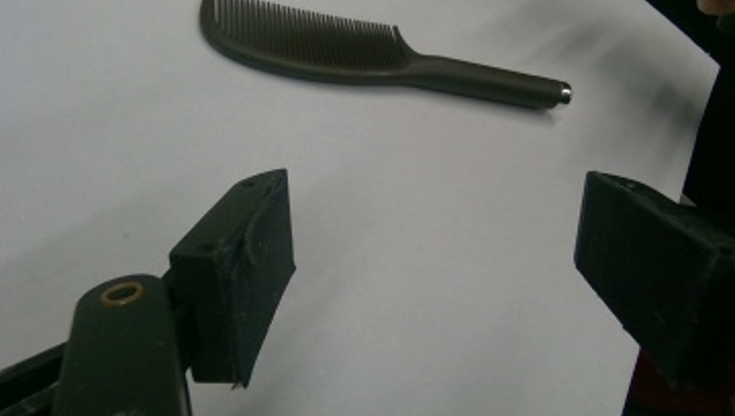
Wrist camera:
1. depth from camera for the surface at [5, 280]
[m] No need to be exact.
roughly 0.13 m
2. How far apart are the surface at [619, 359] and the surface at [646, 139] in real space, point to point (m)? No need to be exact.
roughly 0.20 m
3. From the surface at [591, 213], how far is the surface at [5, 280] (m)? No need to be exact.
roughly 0.16 m
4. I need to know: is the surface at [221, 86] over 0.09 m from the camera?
yep
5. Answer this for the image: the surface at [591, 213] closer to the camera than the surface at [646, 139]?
yep
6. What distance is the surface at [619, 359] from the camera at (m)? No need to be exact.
roughly 0.21 m
